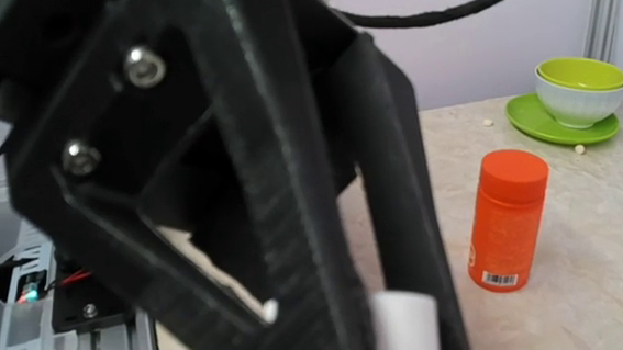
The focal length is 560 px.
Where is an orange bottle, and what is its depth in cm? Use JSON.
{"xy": [513, 173], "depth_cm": 39.9}
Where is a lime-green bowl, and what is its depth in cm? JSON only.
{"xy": [577, 74], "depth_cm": 71.5}
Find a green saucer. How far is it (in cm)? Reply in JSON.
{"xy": [525, 113], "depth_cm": 72.6}
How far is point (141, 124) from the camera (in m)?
0.093
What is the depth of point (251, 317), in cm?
7.9
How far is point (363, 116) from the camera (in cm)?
11.9
